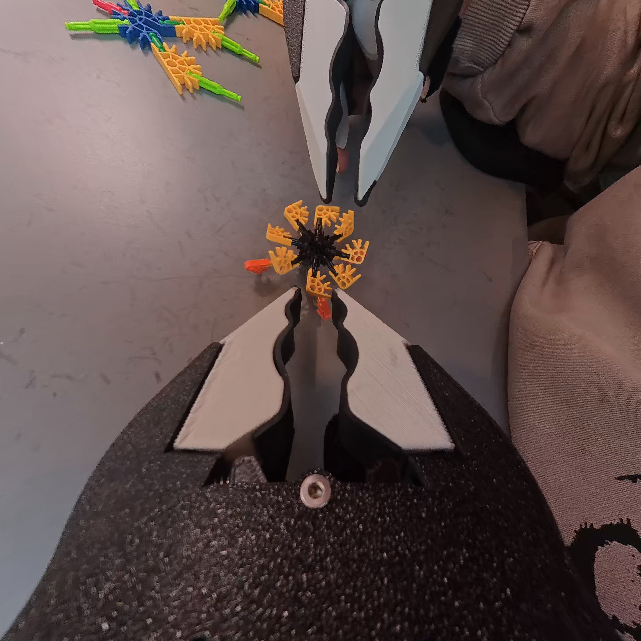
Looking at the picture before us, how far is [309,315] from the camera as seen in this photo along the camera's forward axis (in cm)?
17.3

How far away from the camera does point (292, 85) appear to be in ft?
0.742

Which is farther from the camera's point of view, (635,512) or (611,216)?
(611,216)

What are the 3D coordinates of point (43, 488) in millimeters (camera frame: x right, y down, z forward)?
(-115, 69, 111)

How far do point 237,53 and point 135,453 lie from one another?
286 mm

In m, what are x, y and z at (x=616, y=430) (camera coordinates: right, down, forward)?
(0.166, 0.061, 0.151)

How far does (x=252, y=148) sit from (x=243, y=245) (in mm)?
81

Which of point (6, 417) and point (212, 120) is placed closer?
point (6, 417)

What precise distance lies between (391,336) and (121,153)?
0.192 metres

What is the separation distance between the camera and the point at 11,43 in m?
0.159

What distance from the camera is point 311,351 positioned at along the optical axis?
16.6 cm

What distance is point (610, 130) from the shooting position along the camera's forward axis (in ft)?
0.806

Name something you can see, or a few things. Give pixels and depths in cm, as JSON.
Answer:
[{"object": "grey bench", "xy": [104, 208], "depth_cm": 15.0}]

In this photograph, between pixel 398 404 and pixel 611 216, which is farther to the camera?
pixel 611 216

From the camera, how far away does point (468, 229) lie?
0.814 feet

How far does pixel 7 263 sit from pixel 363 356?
173 millimetres

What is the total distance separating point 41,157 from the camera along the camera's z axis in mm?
147

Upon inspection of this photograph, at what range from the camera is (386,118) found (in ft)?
0.464
